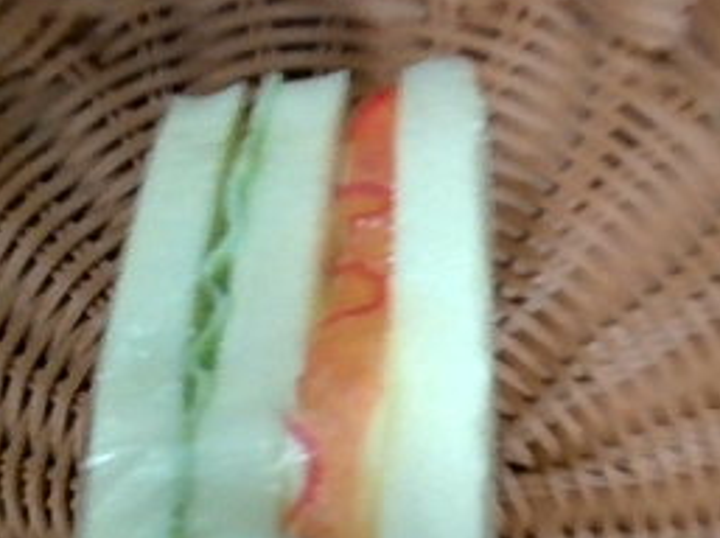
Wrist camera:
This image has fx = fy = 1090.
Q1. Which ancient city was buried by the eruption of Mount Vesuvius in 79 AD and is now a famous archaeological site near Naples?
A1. The ancient city was Pompeii.

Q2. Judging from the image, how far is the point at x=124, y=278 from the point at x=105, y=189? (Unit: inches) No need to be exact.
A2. approx. 3 inches

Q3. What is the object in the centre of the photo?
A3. A wrapped sandwich

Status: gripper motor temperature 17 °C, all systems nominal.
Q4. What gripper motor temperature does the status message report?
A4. The reported gripper motor temperature is 17 °C.

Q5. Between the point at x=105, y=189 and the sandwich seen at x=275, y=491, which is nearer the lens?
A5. the sandwich seen at x=275, y=491

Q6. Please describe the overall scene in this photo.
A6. A layered sandwich with pale bread, a green leafy filling and a red-orange filling rests in a brown woven basket. It appears to be wrapped in clear plastic, and the image is slightly blurred.

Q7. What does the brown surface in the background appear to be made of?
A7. Woven wicker or rattan

